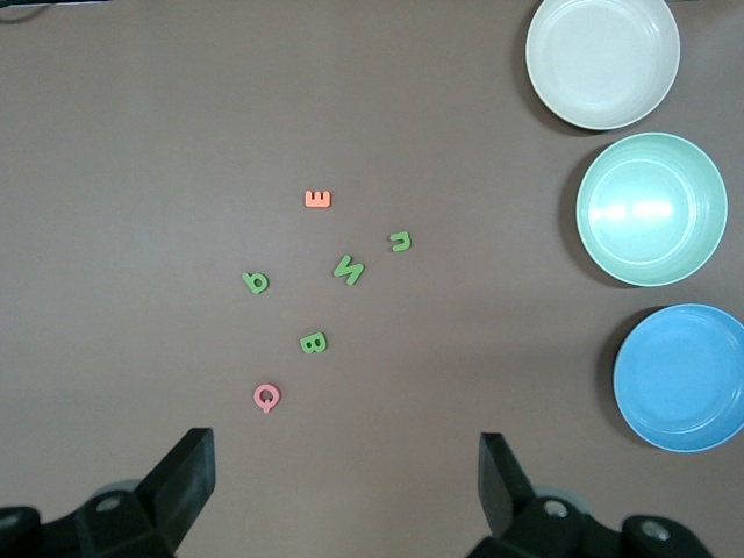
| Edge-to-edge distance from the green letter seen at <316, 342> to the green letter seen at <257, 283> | 8.3 cm |
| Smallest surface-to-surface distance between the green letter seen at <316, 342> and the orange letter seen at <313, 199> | 16.6 cm |
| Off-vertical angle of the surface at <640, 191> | 89° |
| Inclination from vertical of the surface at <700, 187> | 51° |
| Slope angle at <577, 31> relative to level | 0° |
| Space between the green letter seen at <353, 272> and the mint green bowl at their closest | 28.1 cm |
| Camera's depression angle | 88° |
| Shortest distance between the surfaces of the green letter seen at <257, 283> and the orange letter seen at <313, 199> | 10.7 cm |
